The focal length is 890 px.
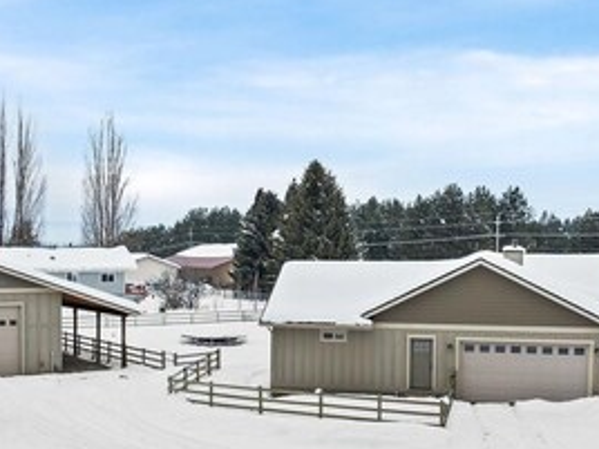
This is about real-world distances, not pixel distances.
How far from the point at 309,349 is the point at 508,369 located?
6215 millimetres

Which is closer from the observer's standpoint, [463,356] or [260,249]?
[463,356]

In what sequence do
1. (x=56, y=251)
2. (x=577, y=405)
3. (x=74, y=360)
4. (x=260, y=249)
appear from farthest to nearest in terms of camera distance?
(x=260, y=249) > (x=56, y=251) > (x=74, y=360) > (x=577, y=405)

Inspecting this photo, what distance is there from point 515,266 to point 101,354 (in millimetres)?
17257

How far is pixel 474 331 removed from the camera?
93.7 feet

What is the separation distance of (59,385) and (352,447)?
10.7 meters

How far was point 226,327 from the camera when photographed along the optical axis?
52522 millimetres

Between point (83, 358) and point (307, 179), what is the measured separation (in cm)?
3407

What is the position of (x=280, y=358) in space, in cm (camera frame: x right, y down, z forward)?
(-64, 446, 2960)

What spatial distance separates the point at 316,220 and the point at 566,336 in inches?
1567

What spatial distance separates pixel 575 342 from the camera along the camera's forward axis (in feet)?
92.2

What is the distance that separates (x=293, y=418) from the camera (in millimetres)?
24604

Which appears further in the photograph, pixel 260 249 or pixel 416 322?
pixel 260 249

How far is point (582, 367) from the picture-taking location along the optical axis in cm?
2810

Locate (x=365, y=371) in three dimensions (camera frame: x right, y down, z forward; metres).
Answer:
(2.11, 4.78, 29.04)

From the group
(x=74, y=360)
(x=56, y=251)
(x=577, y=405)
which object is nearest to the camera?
(x=577, y=405)

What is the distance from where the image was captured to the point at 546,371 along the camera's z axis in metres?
28.3

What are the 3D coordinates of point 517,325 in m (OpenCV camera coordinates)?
(6.66, 3.15, 28.40)

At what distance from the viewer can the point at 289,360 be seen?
29530 millimetres

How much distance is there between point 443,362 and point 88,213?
48436 mm

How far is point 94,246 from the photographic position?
235ft

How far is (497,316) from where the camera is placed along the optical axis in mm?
28517

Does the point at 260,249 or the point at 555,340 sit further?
the point at 260,249
